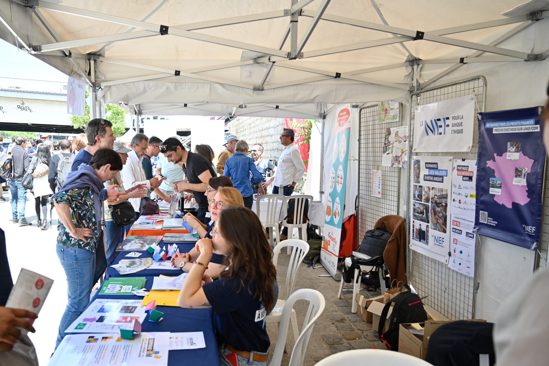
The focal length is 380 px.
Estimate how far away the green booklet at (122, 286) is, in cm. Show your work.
Edges: (102, 286), (144, 285)
Actual size ≈ 25.1 cm
Size in the image = sqrt((144 - 102)^2 + (286 - 285)^2) = 42 px
Depth = focal length * actual size / size in the image = 380 * 25.1 / 42 = 227.1 cm
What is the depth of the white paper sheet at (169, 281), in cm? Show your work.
Edges: (153, 281), (184, 281)
Actual size ≈ 18.6 cm
Size in the image = 184 - 153 = 31 px
Depth = focal length * actual size / size in the image = 380 * 18.6 / 31 = 228.0 cm
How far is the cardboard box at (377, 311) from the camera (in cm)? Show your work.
Edges: (382, 295), (376, 331)
Actual size ≈ 33.7 cm
Size in the image = sqrt((382 - 376)^2 + (331 - 295)^2) = 36 px
Depth = focal length * actual size / size in the image = 380 * 33.7 / 36 = 355.7 cm
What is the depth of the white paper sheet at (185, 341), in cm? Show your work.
Edges: (169, 341), (204, 340)
Actual size ≈ 14.9 cm
Size in the image = sqrt((204 - 169)^2 + (341 - 340)^2) = 35 px
Depth = focal length * actual size / size in the image = 380 * 14.9 / 35 = 161.8 cm
